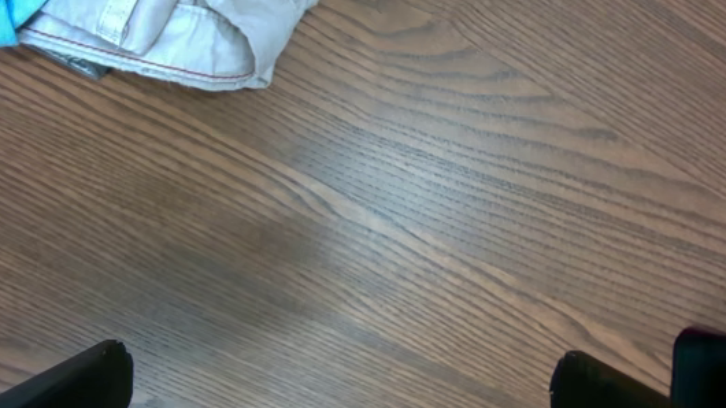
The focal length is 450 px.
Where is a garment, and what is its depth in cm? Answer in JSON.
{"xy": [186, 22], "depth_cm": 21.2}
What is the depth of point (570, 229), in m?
0.302
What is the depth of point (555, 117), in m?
0.295
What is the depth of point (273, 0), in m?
0.217
